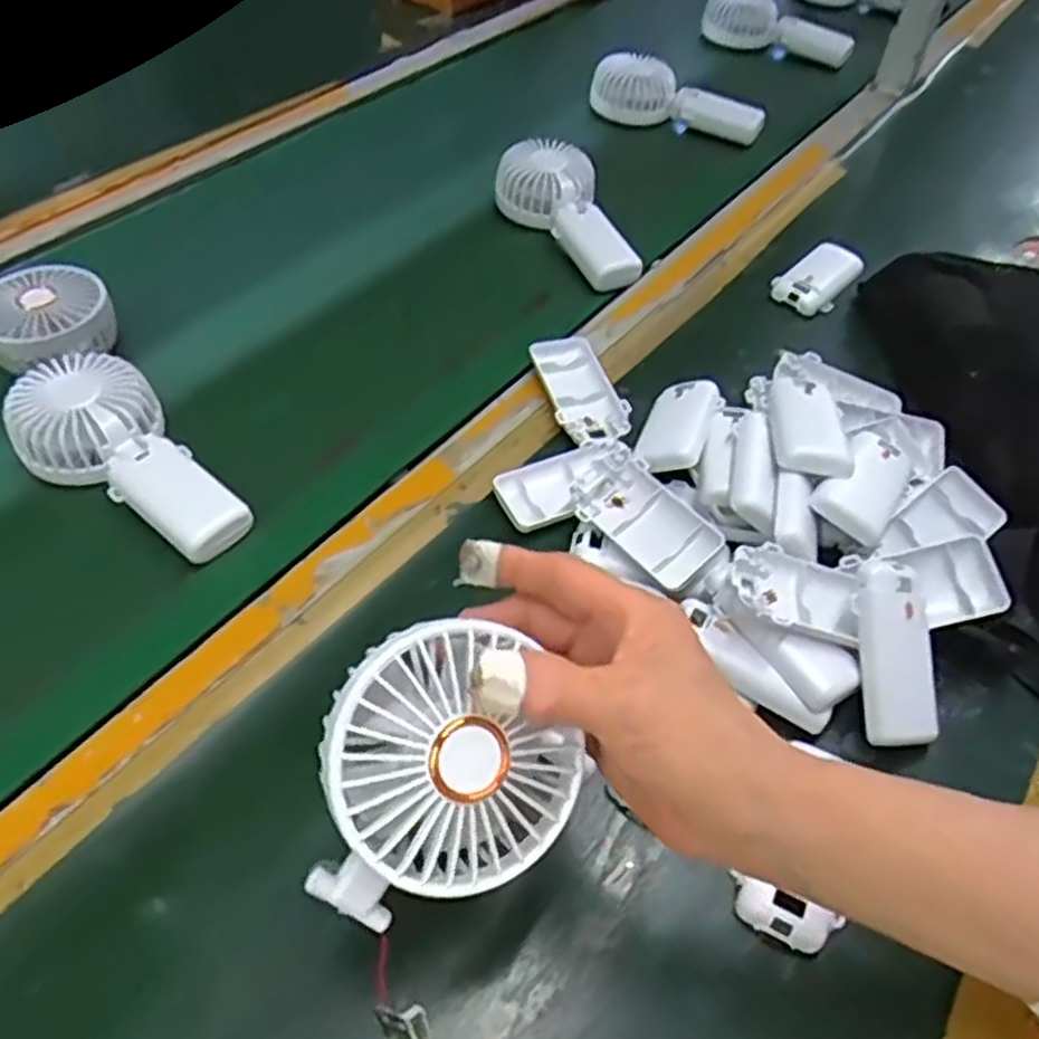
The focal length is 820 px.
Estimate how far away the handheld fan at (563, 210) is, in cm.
72.3
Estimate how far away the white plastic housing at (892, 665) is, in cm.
42.8
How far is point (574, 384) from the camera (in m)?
0.567
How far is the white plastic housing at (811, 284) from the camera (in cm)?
69.5
